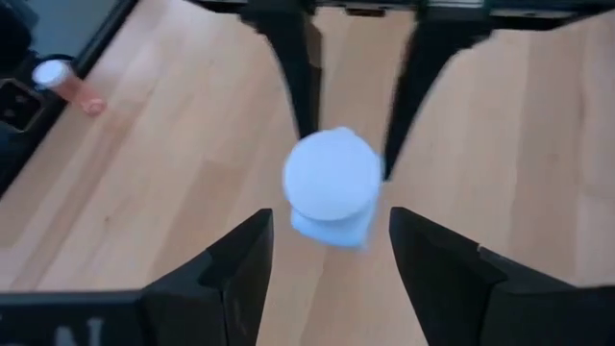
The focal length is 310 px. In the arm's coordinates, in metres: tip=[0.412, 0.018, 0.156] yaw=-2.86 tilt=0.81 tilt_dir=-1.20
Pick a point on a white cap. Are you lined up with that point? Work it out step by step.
White cap: pixel (52, 72)
Spot straight below the gripper: (336, 236)
Offset right in the picture: about -0.257 m
Offset up in the picture: about 0.177 m
Picture right, in the arm's axes = (cos(yaw), sin(yaw)) = (cos(-2.86), sin(-2.86)) = (-0.961, -0.278)
Picture up, in the arm's axes = (-sin(yaw), cos(yaw)) = (0.278, -0.961)
Move = offset right * picture right + offset up * picture up = -0.257 * (-0.961, -0.278) + 0.177 * (0.278, -0.961) = (0.296, -0.099) m
New position = tip + move = (0.412, 0.018) + (0.296, -0.099) = (0.708, -0.081) m
Length of the move = sqrt(0.296^2 + (-0.099)^2) = 0.312 m
Lined up (within 0.02 m)? 0.312 >= 0.02, so no
